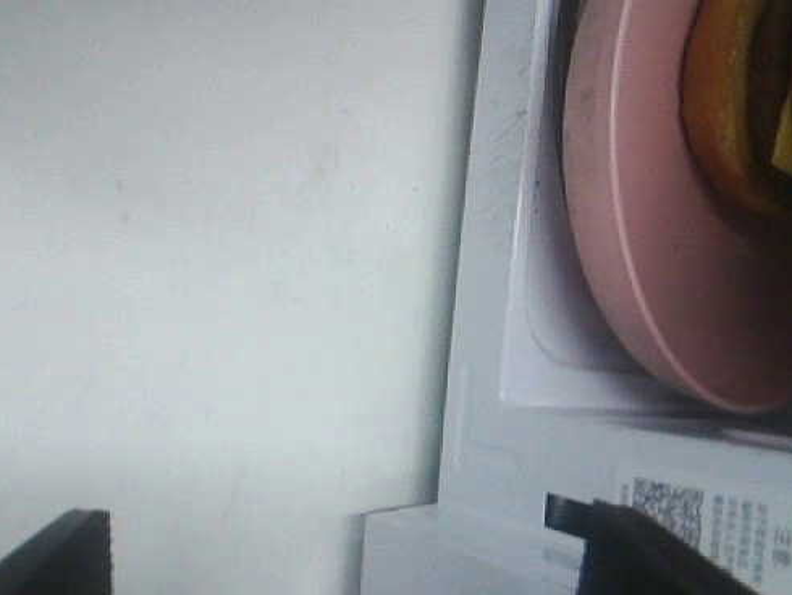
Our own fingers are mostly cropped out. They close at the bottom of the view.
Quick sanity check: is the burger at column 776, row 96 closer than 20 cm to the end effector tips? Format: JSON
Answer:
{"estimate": false}
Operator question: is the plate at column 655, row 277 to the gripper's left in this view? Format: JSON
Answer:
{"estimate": false}
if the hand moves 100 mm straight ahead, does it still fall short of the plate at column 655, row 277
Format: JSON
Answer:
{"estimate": true}
